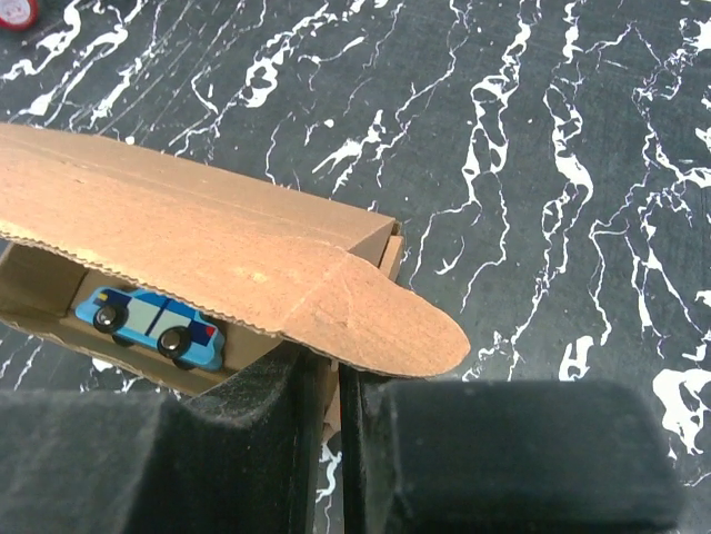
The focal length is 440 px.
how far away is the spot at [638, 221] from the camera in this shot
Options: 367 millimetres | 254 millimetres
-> 254 millimetres
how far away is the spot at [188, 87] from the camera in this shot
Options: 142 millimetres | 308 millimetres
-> 308 millimetres
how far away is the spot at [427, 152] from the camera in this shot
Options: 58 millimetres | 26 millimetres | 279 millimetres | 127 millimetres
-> 279 millimetres
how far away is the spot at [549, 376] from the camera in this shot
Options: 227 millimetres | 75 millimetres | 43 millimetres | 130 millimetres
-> 227 millimetres
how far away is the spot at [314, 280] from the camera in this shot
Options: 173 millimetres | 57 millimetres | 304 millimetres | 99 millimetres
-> 99 millimetres
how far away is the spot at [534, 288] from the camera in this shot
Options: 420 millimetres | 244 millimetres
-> 244 millimetres
